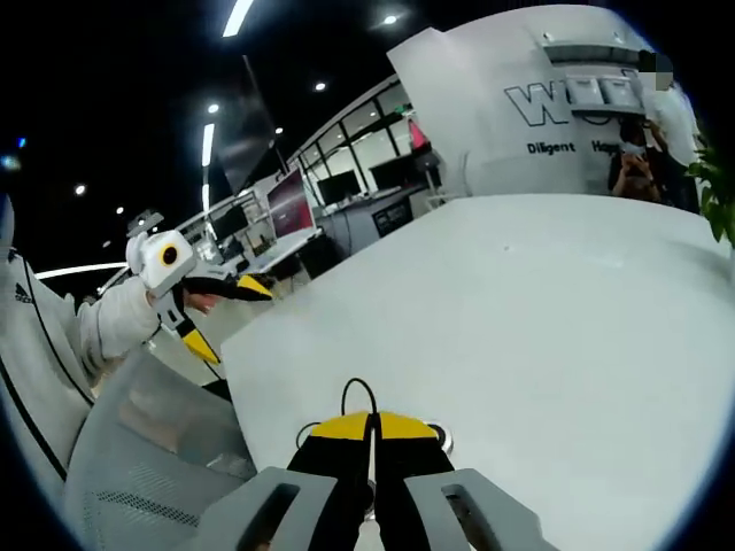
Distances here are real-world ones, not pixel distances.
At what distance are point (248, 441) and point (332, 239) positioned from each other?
2.484 metres

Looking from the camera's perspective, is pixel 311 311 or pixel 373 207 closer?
pixel 311 311

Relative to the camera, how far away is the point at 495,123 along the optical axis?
1643mm

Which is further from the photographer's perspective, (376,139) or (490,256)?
(376,139)

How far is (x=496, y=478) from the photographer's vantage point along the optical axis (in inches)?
5.20

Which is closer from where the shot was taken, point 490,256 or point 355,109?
point 490,256

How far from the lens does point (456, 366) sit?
259mm

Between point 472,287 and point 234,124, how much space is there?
0.885 m

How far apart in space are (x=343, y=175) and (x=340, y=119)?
1684mm

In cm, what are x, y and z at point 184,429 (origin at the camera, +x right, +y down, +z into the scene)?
(-25.4, 18.9, 21.7)

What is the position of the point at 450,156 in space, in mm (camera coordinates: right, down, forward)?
(808, -1361, 2078)

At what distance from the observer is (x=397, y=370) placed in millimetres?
289

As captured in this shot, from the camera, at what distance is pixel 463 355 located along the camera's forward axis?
270mm

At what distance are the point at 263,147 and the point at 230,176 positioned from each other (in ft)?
1.385

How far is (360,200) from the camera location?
2.482 meters

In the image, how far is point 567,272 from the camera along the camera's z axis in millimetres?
311

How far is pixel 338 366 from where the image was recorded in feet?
1.095

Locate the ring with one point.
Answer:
(356, 396)
